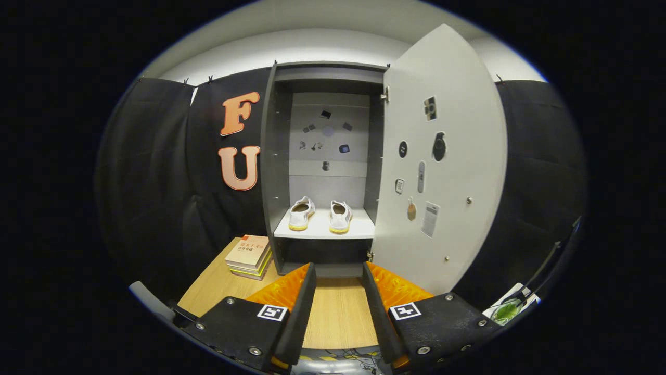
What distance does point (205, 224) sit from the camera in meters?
0.804

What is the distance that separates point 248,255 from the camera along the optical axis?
1.959 ft

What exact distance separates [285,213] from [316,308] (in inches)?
16.88

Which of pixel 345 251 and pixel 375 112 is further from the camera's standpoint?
pixel 345 251

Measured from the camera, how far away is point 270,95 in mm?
355

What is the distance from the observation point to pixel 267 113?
0.369m

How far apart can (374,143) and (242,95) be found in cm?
80.5

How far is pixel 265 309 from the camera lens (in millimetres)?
68

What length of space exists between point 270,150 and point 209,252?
928 millimetres

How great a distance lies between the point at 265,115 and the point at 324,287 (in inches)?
27.52

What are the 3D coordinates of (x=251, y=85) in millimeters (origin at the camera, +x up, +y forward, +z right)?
(712, 684, -493)

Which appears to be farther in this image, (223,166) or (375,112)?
(223,166)

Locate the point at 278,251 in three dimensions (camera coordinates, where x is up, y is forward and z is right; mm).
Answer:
(-221, 519, -197)

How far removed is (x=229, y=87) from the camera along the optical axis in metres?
0.674

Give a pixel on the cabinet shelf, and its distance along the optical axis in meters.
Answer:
(323, 227), 0.542 meters

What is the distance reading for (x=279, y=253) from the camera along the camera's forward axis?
53.3cm

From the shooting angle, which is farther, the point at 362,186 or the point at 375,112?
the point at 362,186

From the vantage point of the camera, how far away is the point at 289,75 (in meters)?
0.360
